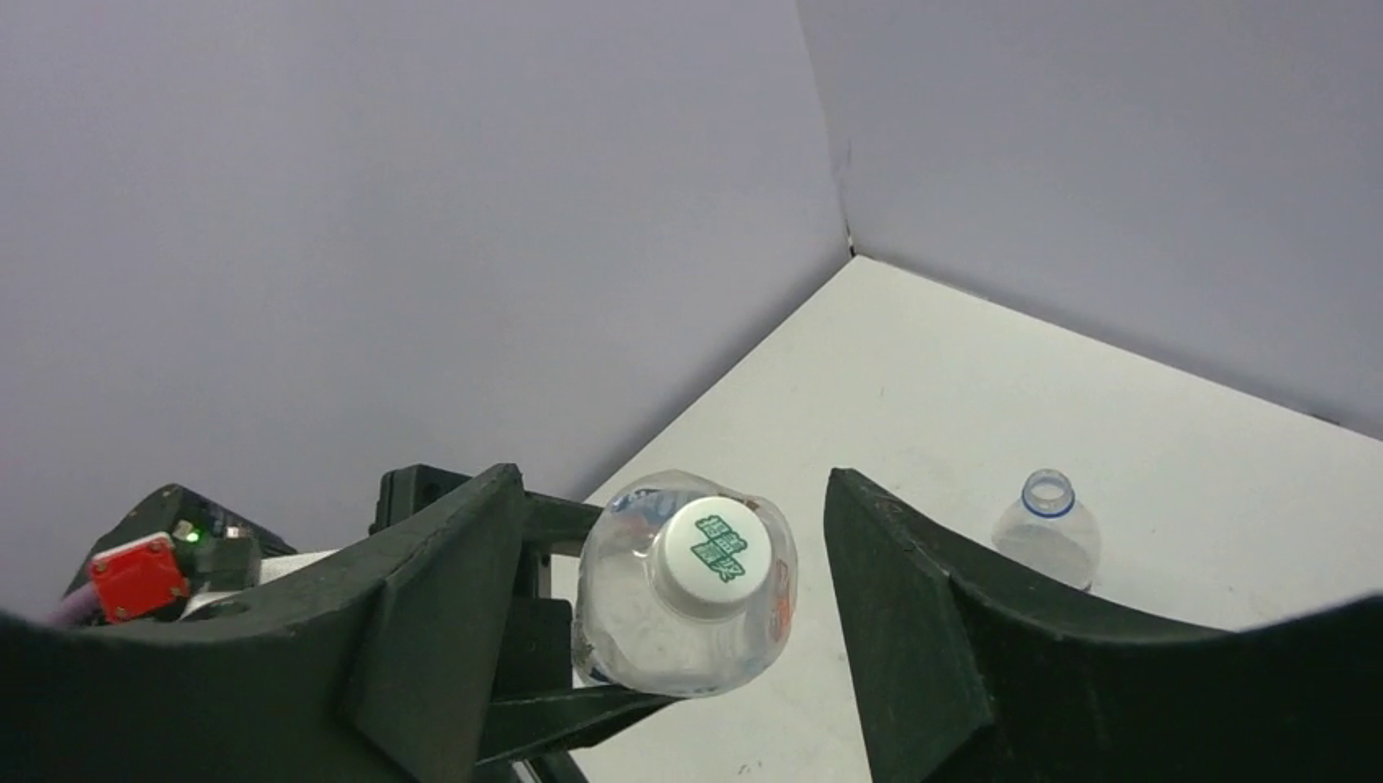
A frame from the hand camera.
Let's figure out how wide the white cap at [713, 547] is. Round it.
3 cm.

